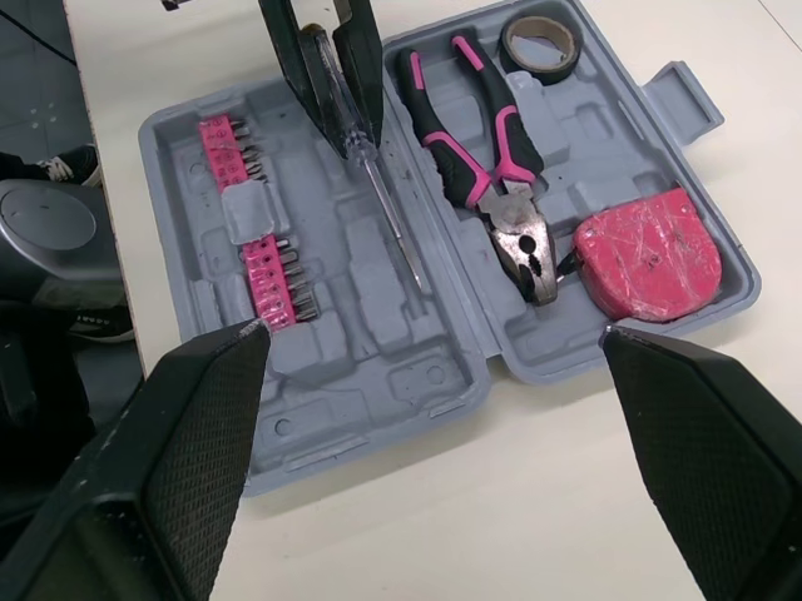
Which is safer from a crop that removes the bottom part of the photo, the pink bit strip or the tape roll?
the tape roll
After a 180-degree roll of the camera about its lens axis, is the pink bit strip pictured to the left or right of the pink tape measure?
right
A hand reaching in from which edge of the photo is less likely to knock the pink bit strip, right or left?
right
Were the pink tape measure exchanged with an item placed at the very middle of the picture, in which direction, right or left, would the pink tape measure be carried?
left
